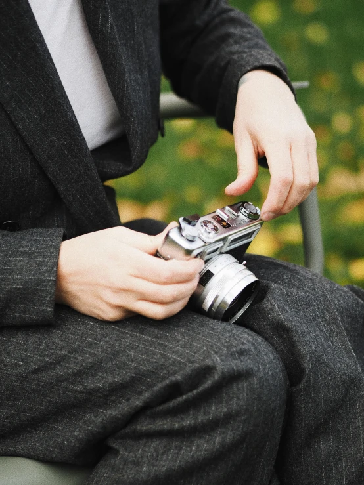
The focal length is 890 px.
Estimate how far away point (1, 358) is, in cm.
79.6
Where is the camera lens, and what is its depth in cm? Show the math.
Position in the image: (225, 289)
Opposite edges: (211, 317), (237, 260)
Apparent size = √((237 − 211)² + (317 − 260)²) = 63 px
Actual size ≈ 5.8 cm
Distance = focal length × actual size / apparent size = 890 × 5.8 / 63 = 81.9 cm
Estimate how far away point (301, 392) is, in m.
0.80
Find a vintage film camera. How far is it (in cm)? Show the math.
Position in the image: (219, 266)
Opposite edges: (212, 212), (225, 321)
Apparent size = √((225 − 212)² + (321 − 212)²) = 110 px
Actual size ≈ 10.1 cm
Distance = focal length × actual size / apparent size = 890 × 10.1 / 110 = 81.7 cm
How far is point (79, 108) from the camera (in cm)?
87.4
